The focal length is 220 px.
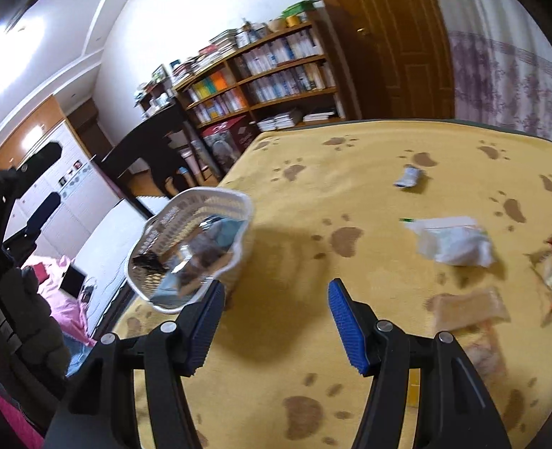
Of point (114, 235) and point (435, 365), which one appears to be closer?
point (435, 365)

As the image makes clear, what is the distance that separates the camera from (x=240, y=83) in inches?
60.17

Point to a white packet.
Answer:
(454, 241)

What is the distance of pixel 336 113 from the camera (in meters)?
1.476

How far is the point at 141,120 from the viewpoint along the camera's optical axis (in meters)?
2.890

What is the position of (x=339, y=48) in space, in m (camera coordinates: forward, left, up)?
(1.149, -0.451, 1.252)

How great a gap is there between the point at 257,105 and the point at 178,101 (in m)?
1.143

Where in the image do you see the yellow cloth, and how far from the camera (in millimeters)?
(350, 170), 322 millimeters

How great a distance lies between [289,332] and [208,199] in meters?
0.205

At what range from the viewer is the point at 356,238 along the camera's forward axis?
241 millimetres

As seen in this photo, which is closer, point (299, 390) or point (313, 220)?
point (299, 390)

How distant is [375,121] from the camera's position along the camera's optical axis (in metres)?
0.403

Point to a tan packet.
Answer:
(466,309)

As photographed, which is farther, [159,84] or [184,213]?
[159,84]

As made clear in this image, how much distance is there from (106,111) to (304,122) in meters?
4.550

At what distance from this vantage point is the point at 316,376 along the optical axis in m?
0.158

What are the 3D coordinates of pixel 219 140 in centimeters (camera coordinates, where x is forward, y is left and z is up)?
(173.7, 48.4, 71.4)

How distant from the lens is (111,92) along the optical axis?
2.653 metres

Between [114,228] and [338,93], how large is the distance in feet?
6.998

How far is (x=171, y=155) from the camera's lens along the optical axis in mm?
703
